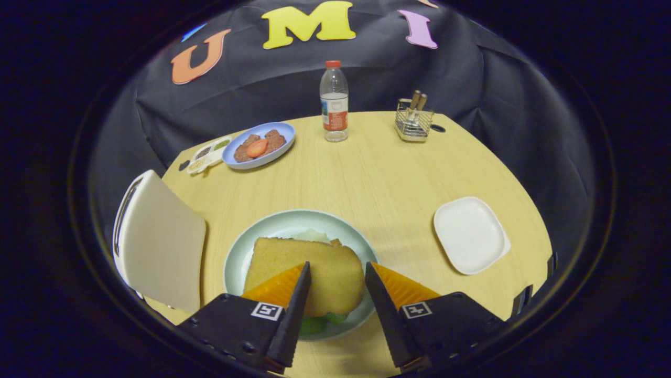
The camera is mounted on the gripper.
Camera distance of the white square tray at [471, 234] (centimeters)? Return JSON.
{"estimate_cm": 20.8}
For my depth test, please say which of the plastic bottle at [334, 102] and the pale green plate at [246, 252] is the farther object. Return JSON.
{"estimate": "plastic bottle"}
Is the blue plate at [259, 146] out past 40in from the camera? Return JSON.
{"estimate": false}
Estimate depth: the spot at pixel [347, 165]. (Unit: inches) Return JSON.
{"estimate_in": 13.6}
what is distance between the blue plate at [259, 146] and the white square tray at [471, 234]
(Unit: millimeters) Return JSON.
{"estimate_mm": 498}
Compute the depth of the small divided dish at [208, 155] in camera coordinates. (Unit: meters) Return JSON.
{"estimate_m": 0.389}
